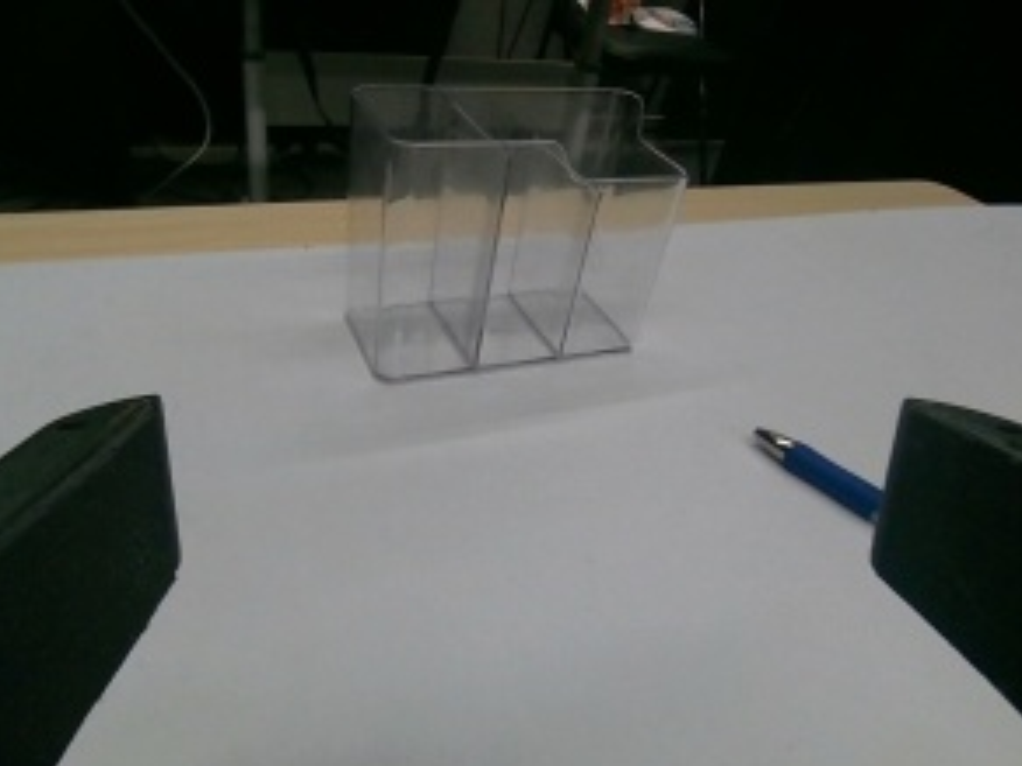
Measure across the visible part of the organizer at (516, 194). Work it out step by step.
Real size ≈ 11.6 cm
Edges: (516, 92), (516, 362)
Size in pixels = 362 − 92 = 270 px
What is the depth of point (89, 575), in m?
0.075
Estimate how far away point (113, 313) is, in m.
0.335
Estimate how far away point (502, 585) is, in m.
0.246
